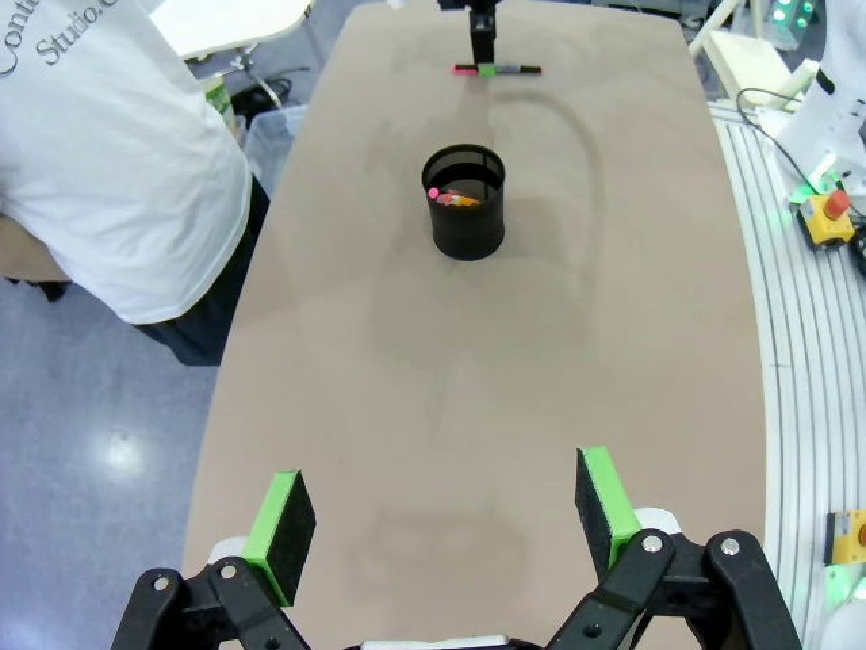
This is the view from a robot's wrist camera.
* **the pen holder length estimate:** 0.124m.
